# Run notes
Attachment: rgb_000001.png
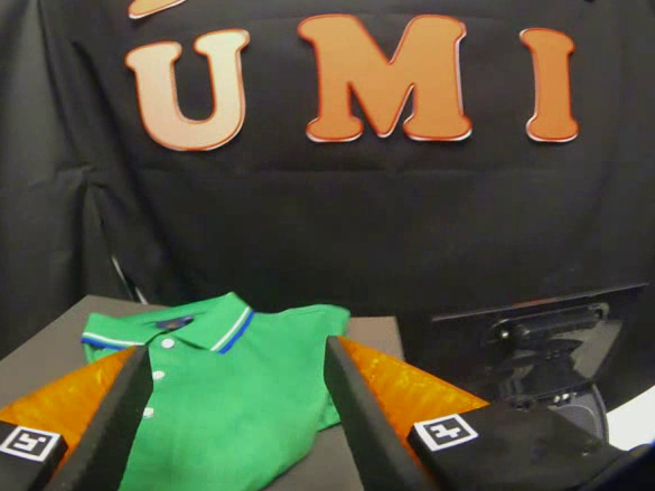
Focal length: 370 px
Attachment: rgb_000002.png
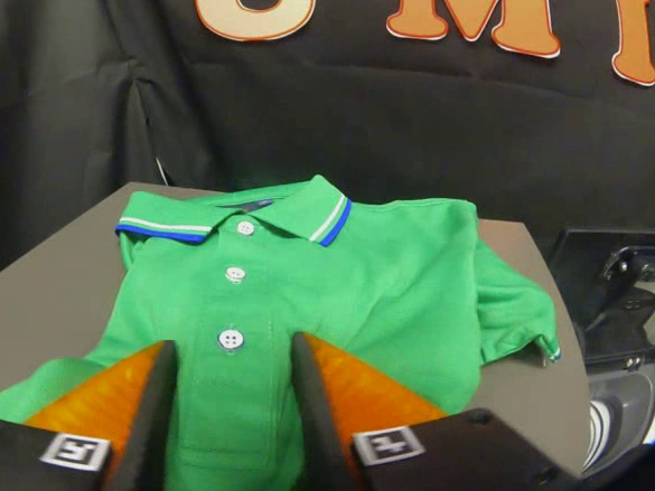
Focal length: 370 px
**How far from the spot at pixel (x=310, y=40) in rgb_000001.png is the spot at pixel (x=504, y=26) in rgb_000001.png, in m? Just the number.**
0.484

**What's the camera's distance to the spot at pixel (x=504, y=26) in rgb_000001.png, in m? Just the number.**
0.644

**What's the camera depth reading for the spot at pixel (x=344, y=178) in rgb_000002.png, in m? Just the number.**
0.898

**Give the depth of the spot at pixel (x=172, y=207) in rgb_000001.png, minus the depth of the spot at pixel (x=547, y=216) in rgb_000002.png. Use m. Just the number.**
0.153

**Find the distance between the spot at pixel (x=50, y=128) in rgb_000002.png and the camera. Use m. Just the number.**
0.627

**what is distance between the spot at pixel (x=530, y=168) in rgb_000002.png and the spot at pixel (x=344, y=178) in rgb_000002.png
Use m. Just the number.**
0.465

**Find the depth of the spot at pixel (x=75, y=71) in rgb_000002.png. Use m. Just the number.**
0.628

